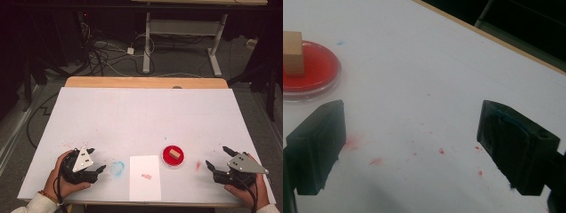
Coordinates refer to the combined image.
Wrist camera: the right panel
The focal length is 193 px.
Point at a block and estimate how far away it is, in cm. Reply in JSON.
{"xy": [292, 52], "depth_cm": 15.2}
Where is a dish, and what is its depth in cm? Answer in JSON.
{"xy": [321, 68], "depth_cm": 18.3}
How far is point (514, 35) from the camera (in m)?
1.505
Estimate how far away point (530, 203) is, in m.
0.159
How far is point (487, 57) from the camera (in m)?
0.332
